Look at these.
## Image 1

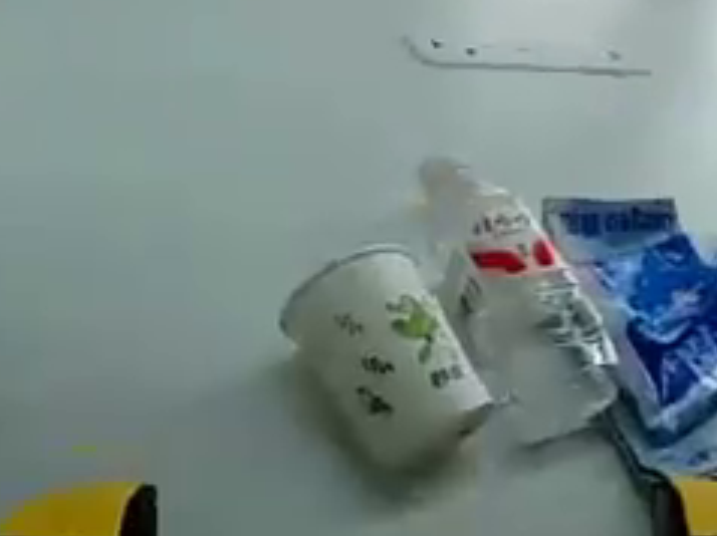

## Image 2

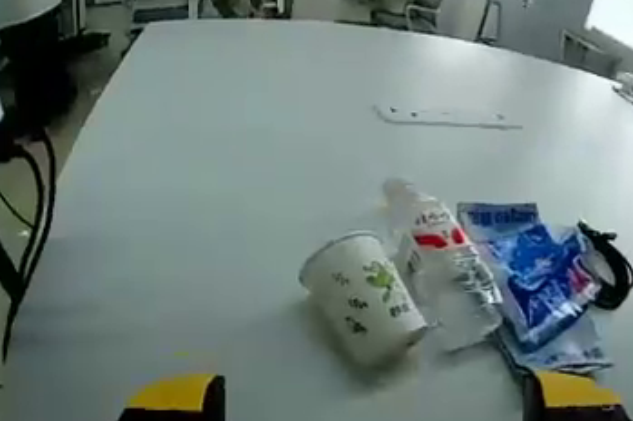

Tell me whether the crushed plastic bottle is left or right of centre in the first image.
Right.
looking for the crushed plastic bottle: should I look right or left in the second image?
Right.
